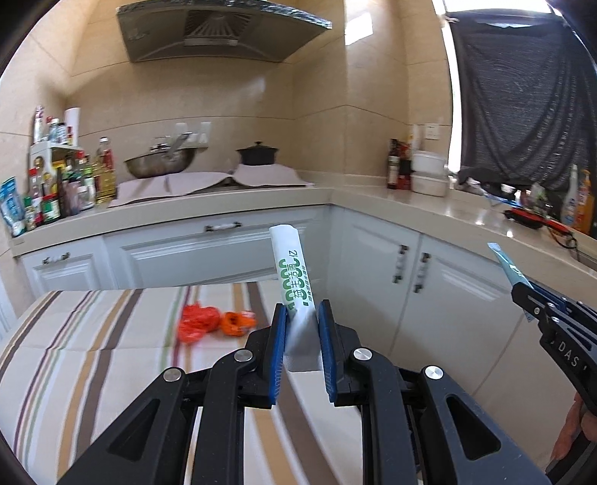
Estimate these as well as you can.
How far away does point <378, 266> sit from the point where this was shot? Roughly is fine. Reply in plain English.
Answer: Seen from the camera, point <378, 266> lies at a depth of 72 centimetres.
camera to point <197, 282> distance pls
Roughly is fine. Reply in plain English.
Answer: The scene depth at point <197, 282> is 71 centimetres.
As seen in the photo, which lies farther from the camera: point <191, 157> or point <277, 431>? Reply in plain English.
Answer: Of point <191, 157> and point <277, 431>, the one sitting further away is point <191, 157>.
